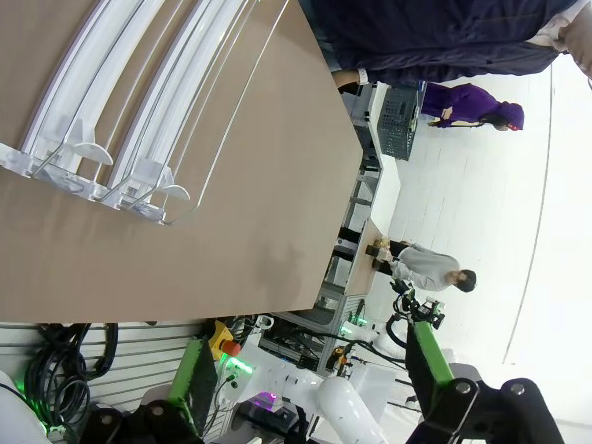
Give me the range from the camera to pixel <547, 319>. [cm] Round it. 354 cm
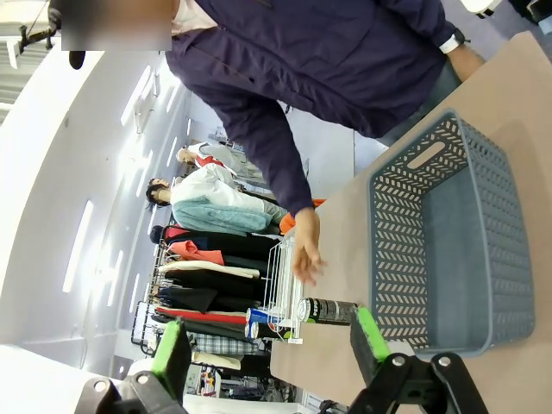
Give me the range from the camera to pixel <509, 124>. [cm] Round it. 37 cm
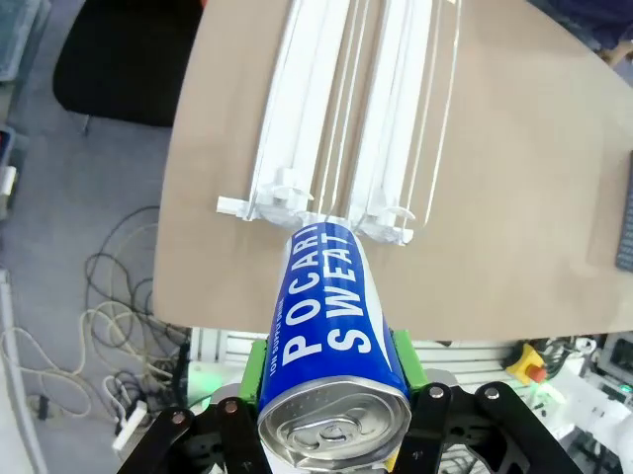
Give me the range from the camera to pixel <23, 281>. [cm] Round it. 110 cm
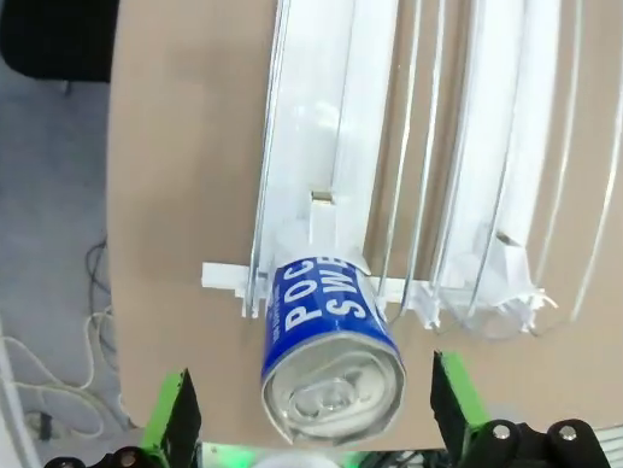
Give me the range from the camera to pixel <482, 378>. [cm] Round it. 32 cm
